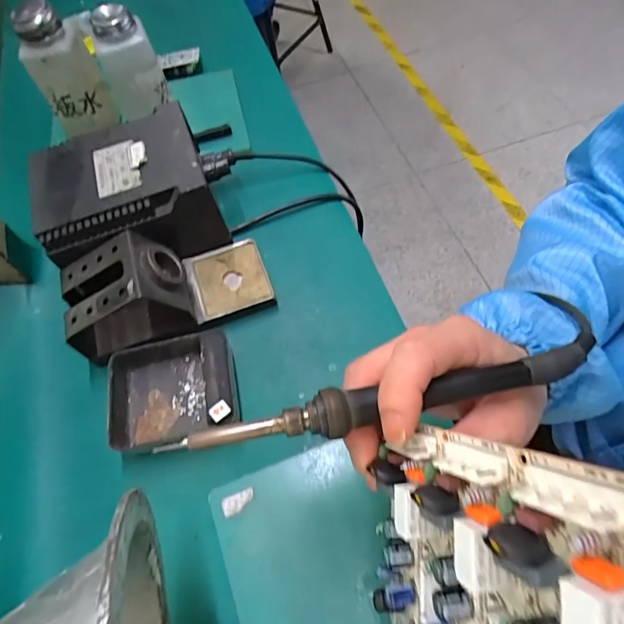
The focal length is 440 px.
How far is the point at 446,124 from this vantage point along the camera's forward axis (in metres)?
1.50

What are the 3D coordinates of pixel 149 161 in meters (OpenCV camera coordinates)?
(-0.133, -0.123, 0.361)

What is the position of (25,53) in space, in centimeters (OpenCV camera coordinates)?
(-26.5, -23.9, 40.9)

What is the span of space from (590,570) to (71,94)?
0.54 meters

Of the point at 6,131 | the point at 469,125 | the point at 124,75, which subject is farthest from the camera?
the point at 469,125

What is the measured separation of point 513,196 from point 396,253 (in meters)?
0.39

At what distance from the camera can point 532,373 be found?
0.679 feet

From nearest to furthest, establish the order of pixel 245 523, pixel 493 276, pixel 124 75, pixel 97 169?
pixel 245 523
pixel 97 169
pixel 124 75
pixel 493 276

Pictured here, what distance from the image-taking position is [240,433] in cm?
19.6

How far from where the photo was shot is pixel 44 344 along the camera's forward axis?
0.38m

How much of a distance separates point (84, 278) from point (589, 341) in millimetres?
347

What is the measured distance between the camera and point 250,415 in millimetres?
342

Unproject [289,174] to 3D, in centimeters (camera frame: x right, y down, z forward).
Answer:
(-2.3, -14.2, 45.5)

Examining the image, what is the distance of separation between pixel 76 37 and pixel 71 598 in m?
0.47

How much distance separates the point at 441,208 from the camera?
1.31 meters

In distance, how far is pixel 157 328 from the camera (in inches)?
14.68

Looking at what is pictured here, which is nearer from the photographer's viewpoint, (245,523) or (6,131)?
(245,523)

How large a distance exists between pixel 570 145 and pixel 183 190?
4.614ft

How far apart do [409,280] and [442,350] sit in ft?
3.49

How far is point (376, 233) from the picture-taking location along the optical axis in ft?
4.25

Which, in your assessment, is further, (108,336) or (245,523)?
(108,336)

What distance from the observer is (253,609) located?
277 millimetres

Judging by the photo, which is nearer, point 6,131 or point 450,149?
point 6,131
